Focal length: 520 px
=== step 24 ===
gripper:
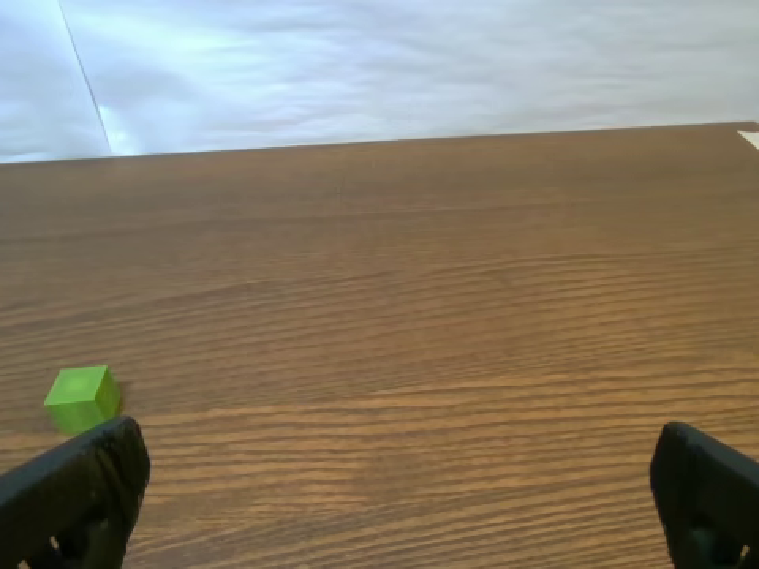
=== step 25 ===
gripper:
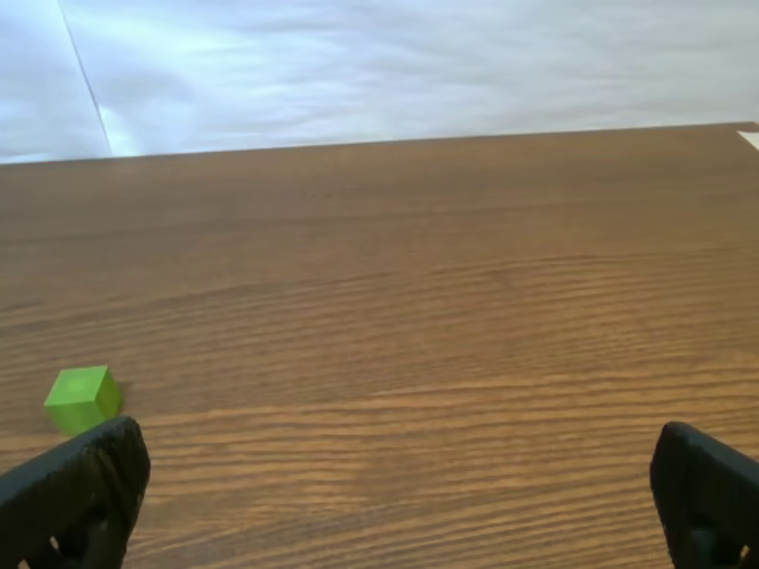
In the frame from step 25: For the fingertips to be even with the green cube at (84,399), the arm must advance 0.147 metres.
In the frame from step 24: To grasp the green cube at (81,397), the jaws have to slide left.
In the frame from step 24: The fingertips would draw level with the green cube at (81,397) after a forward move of 0.147 metres.
